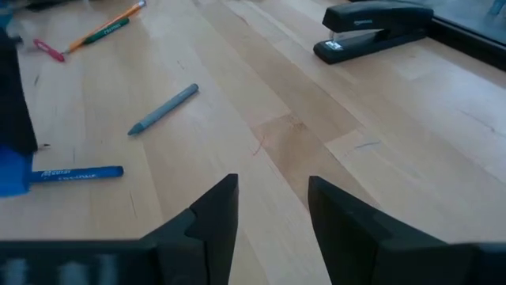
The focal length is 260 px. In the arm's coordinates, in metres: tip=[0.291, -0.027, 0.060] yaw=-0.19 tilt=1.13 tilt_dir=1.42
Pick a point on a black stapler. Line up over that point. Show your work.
Black stapler: at (403, 18)
Where the gripper would land: (277, 250)
Offset right in the image ≈ 0.170 m
Offset up in the image ≈ 0.258 m
Image right, in the arm's axes = (cos(yaw), sin(yaw)) = (cos(-0.19), sin(-0.19)) = (0.982, -0.189)
Image up, in the arm's axes = (-sin(yaw), cos(yaw)) = (0.189, 0.982)
Move = offset right × image right + offset up × image up = 0.170 × (0.982, -0.189) + 0.258 × (0.189, 0.982) = (0.216, 0.221) m
Goal = tip + move = (0.291, -0.027) + (0.216, 0.221) = (0.507, 0.194) m
Distance to move = √(0.216² + 0.221²) = 0.309 m
Lined up already (within 0.02 m)? 0.309 ≥ 0.02, so no
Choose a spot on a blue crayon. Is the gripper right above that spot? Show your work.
Blue crayon: at (107, 171)
Where the gripper would land: (277, 250)
Offset right in the image ≈ -0.129 m
Offset up in the image ≈ 0.060 m
Image right, in the arm's axes = (cos(yaw), sin(yaw)) = (cos(-0.19), sin(-0.19)) = (0.982, -0.189)
Image up, in the arm's axes = (-sin(yaw), cos(yaw)) = (0.189, 0.982)
Move = offset right × image right + offset up × image up = -0.129 × (0.982, -0.189) + 0.060 × (0.189, 0.982) = (-0.115, 0.083) m
Goal = tip + move = (0.291, -0.027) + (-0.115, 0.083) = (0.176, 0.056) m
Distance to move = √((-0.115)² + 0.083²) = 0.142 m
Lined up (within 0.02 m)? 0.142 ≥ 0.02, so no
